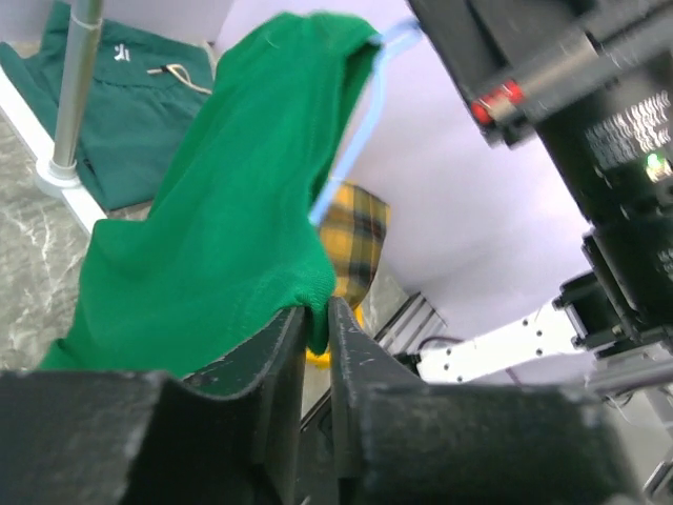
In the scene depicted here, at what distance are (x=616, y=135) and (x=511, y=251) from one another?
1.993 feet

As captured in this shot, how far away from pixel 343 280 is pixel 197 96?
421mm

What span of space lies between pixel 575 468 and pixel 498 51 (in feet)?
0.643

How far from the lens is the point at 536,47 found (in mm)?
177

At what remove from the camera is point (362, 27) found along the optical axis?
0.706 feet

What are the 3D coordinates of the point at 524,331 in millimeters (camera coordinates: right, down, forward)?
(222, 90, 481)

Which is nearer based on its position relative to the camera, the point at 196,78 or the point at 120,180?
the point at 120,180

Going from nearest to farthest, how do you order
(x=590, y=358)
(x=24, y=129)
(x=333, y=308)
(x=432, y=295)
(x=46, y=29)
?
(x=333, y=308), (x=24, y=129), (x=46, y=29), (x=590, y=358), (x=432, y=295)

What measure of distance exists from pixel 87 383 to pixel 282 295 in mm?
112

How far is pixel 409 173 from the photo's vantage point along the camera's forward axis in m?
0.775

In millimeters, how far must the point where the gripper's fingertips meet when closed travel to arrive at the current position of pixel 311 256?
20

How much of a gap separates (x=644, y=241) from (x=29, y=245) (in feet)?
1.930

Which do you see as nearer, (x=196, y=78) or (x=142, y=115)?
(x=142, y=115)

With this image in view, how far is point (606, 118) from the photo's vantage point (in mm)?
165

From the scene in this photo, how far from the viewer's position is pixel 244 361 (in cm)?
8.5

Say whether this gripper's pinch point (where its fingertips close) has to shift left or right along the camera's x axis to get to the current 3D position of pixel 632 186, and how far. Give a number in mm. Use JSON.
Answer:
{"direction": "right", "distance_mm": 127}

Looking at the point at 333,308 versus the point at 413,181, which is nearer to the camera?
the point at 333,308

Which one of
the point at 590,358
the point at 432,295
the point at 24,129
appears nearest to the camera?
the point at 24,129

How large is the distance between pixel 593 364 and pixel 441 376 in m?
0.400

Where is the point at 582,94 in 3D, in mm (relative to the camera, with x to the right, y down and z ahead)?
(97, -63, 160)

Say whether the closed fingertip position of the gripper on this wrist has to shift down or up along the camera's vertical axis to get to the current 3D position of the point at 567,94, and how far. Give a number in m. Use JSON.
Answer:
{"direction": "up", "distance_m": 0.081}

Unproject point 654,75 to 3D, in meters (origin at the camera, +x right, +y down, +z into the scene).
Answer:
(0.122, -0.069, 0.156)

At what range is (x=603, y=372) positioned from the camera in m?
0.697

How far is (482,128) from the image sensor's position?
0.182 m

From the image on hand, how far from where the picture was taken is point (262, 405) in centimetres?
6.9

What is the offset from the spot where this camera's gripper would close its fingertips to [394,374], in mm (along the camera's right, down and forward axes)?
(18, 5, -69)

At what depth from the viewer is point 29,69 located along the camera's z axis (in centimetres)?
56.1
